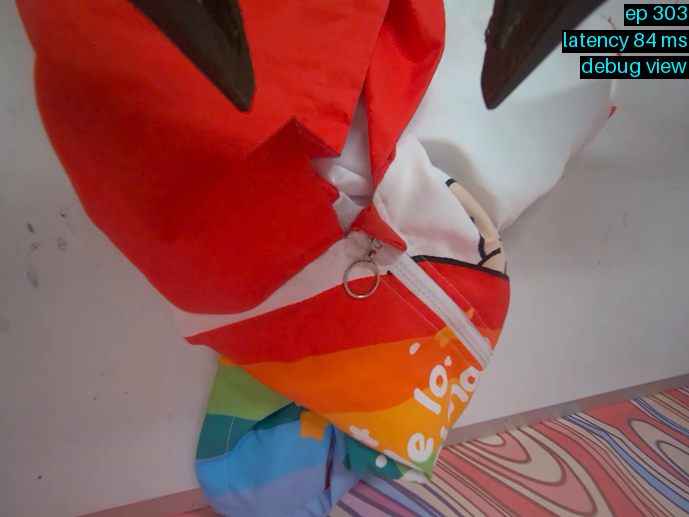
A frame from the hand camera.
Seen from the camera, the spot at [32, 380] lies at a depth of 7.6 inches.
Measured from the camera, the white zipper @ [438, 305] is 7.5 inches away.
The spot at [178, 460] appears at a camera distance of 9.0 inches.
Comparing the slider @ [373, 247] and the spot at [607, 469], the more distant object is the spot at [607, 469].
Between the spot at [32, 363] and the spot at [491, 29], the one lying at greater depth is the spot at [32, 363].
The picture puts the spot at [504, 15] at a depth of 3.1 inches.
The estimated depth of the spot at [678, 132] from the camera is 11.6 inches.
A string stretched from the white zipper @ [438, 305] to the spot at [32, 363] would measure 10.1 inches.
